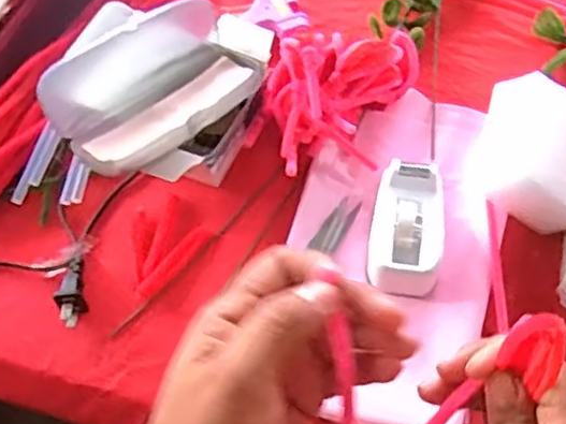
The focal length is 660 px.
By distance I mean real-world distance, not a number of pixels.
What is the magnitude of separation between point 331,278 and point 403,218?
216 millimetres

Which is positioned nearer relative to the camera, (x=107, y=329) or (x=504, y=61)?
(x=107, y=329)

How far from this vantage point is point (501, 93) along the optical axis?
517 mm

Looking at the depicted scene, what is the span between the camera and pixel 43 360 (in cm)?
50.7

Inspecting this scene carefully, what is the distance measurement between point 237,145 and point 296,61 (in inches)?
3.45

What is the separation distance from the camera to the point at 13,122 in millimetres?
587

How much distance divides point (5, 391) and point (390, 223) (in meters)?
0.298

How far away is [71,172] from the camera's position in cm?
56.9

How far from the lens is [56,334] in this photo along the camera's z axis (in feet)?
1.675

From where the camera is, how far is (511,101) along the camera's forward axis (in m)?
0.508

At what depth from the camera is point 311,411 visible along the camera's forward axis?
0.307 meters

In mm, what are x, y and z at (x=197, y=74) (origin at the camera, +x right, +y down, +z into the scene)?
(-67, -113, 571)

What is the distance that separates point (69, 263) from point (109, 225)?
0.043m

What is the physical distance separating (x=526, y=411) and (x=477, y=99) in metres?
0.375

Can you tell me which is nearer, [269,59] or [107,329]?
[107,329]

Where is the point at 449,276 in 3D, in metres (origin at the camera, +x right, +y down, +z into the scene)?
(0.129, 0.050, 0.499)

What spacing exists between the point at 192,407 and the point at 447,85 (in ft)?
1.431

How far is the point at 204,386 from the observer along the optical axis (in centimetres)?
25.0

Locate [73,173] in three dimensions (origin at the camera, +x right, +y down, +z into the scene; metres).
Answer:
(-0.164, -0.030, 0.569)

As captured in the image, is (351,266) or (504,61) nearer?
(351,266)

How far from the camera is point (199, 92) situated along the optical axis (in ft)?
1.834
